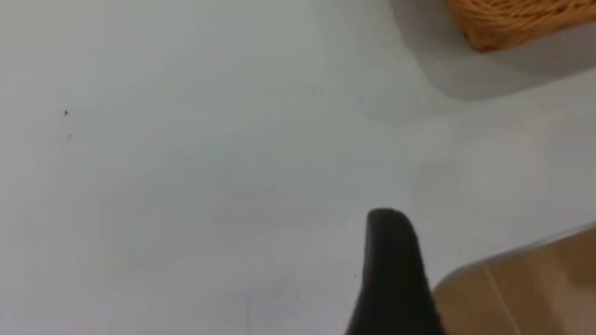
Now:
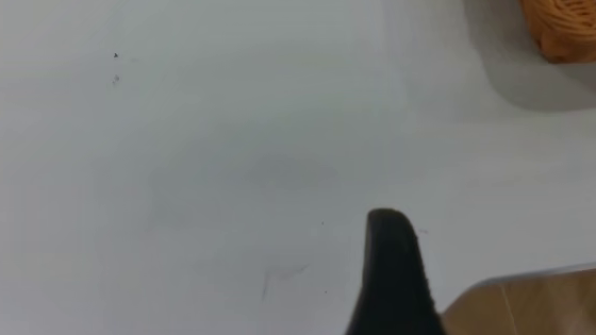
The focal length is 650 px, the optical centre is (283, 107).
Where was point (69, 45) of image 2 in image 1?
[15, 110]
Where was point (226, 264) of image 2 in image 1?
[203, 300]
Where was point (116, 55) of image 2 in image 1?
[64, 113]
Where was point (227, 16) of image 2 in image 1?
[168, 56]
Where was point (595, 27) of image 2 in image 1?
[512, 16]
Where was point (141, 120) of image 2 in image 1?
[98, 173]
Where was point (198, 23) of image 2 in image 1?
[140, 68]
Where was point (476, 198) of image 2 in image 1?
[432, 193]
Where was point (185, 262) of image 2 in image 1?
[163, 305]
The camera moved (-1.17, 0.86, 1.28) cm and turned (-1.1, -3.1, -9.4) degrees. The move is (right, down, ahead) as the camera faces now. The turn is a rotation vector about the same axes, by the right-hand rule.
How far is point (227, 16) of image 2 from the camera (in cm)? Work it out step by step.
In image 1: (168, 56)
Lens distortion: small
Corrected for the turn = (168, 56) rotated by (1.1, 3.1, 9.4) degrees = (214, 29)
Shift in x = 214 - 227 = -13 px
Pixels from centre = 214 - 283 = -69 px
Depth = (focal length × move right - pixels from centre × move ahead) / shift = (650 × (-1.17) - (-69) × 1.28) / (-13) = (-760.5 - (-88.32)) / (-13) = -672.18 / (-13) = 51.7 cm
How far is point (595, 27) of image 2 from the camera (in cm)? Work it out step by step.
In image 1: (512, 16)
Lens distortion: small
Corrected for the turn = (512, 16) rotated by (1.1, 3.1, 9.4) degrees = (566, 44)
Shift in x = 566 - 595 = -29 px
Pixels from centre = 566 - 283 = 283 px
Depth = (focal length × move right - pixels from centre × move ahead) / shift = (650 × (-1.17) - 283 × 1.28) / (-29) = (-760.5 - 362.24) / (-29) = -1122.74 / (-29) = 38.7 cm
